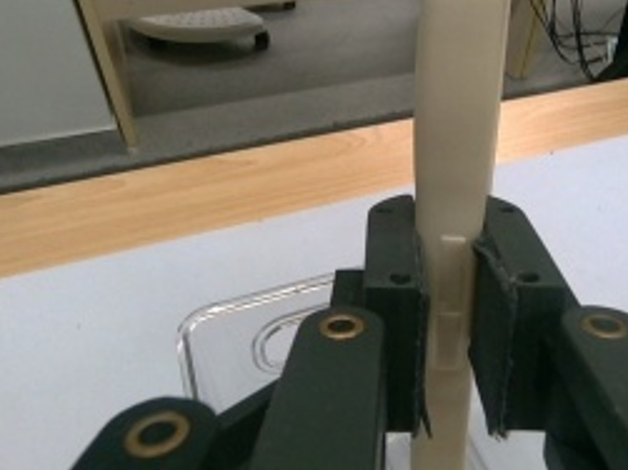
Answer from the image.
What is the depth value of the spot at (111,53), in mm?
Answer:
About 1297mm.
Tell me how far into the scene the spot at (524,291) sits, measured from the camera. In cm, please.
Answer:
About 7.4cm.
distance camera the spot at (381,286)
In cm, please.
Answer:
About 7.8cm.
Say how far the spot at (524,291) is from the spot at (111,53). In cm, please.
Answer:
About 138.5cm.
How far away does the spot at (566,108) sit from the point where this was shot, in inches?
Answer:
About 16.9in.
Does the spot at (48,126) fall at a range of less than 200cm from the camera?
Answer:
Yes.
